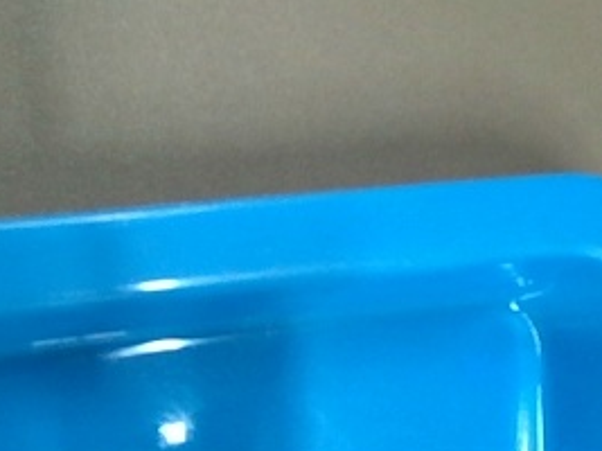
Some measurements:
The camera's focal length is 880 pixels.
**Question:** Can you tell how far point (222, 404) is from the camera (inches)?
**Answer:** 6.5 inches, roughly.

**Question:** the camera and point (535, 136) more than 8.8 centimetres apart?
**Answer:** yes

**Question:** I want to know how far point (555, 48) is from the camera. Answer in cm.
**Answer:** 18.6 centimetres from the camera.

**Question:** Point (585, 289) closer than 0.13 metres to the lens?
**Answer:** no

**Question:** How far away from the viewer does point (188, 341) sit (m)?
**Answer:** Looks like 0.162 metres.

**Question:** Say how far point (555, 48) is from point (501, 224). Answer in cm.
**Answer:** I get 5.5 centimetres.

